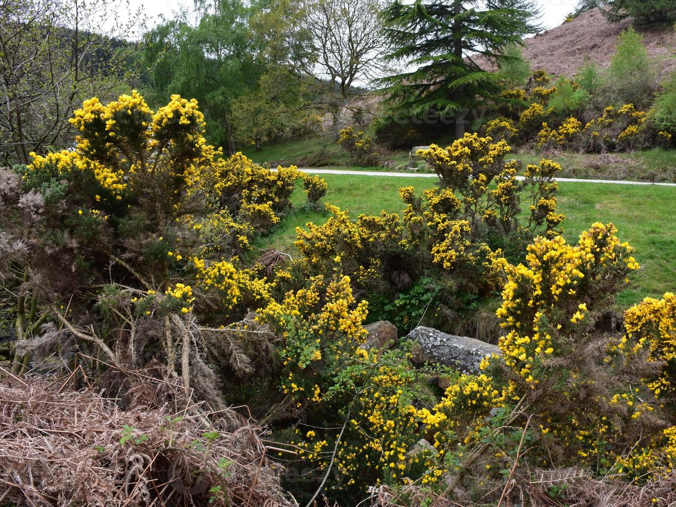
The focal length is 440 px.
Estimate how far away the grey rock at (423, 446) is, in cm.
405.1
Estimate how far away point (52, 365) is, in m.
3.63
